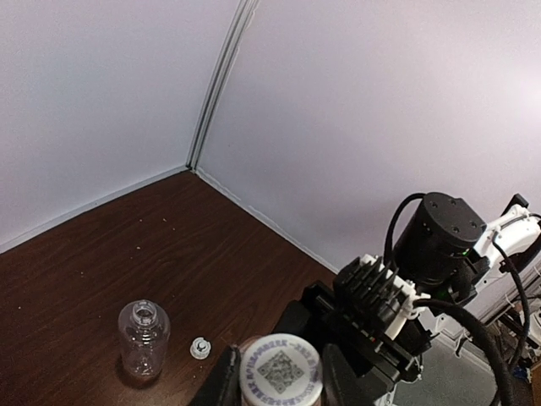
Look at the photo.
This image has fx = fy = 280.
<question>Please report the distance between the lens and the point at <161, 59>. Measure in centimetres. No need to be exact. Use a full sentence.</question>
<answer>The distance from the camera to the point at <161, 59> is 55 centimetres.</answer>
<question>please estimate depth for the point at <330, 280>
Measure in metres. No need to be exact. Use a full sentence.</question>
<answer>The point at <330, 280> appears at a camera distance of 0.72 metres.</answer>
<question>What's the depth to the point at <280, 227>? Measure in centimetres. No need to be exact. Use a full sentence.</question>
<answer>The z-distance from the camera to the point at <280, 227> is 84 centimetres.</answer>
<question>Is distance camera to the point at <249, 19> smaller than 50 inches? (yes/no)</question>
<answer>yes</answer>
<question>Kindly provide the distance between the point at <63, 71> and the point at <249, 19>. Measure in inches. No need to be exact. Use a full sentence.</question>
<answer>A straight line from the point at <63, 71> to the point at <249, 19> would be 20 inches long.</answer>
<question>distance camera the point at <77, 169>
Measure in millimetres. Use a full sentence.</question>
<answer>The depth of the point at <77, 169> is 512 millimetres.</answer>
